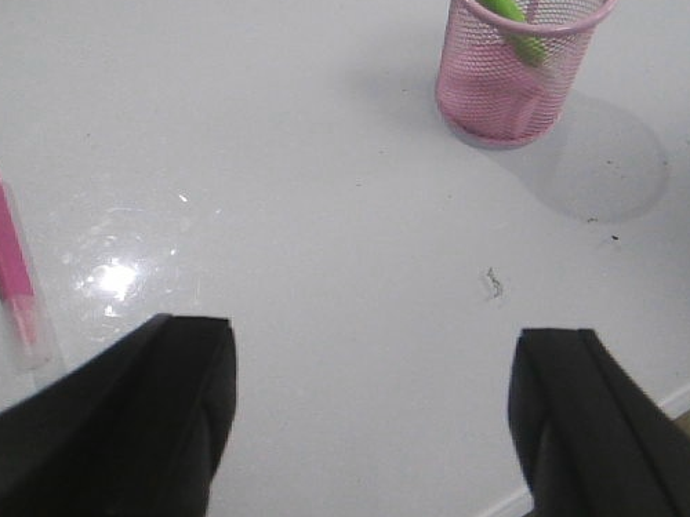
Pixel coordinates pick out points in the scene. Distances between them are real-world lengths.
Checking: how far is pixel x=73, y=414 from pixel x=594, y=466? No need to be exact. Roughly 0.06 m.
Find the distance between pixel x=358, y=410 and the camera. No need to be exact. That's 0.34 m.
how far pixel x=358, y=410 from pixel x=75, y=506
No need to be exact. It's about 0.27 m.
